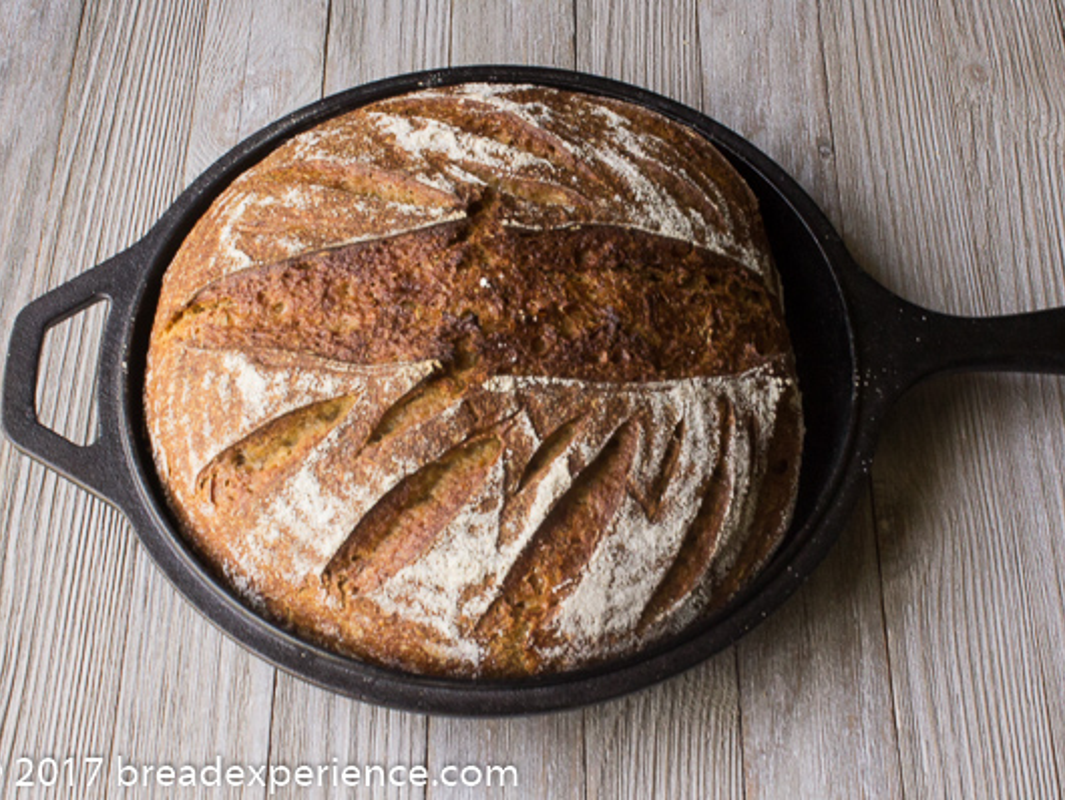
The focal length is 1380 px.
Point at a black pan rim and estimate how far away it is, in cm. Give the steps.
Position in the image: (427, 686)
Endpoints: (101, 390), (848, 511)
Size in the image = √((848 - 101)² + (511 - 390)²) = 757 px
Actual size ≈ 26.7 cm
Distance = focal length × actual size / size in the image = 1380 × 26.7 / 757 = 48.7 cm
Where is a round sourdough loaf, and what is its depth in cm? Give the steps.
Position in the image: (477, 380)
Endpoints: (151, 386), (790, 374)
Size in the image = √((790 - 151)² + (386 - 374)²) = 639 px
Actual size ≈ 22.1 cm
Distance = focal length × actual size / size in the image = 1380 × 22.1 / 639 = 47.7 cm
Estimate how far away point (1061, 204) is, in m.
0.63
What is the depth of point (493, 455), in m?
0.47
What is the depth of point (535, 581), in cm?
46.9
